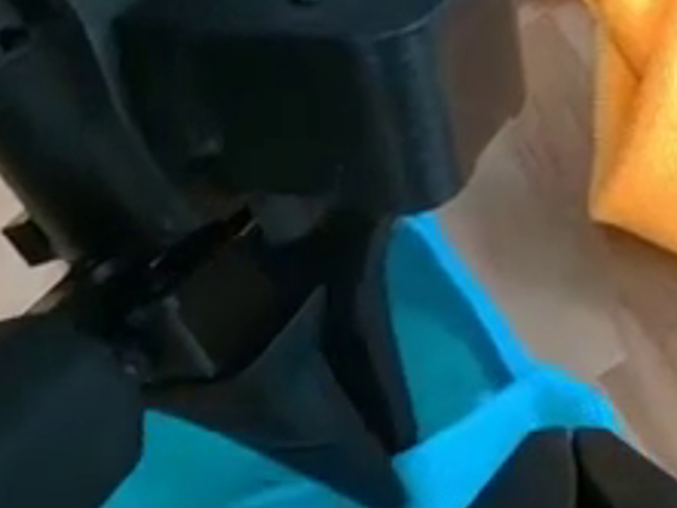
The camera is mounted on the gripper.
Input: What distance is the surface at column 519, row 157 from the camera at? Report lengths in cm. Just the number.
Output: 31.0
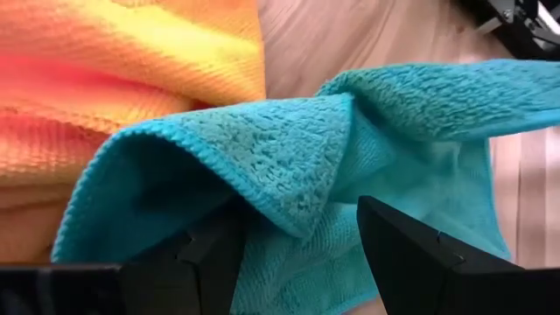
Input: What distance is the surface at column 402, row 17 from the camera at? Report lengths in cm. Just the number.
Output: 24.8
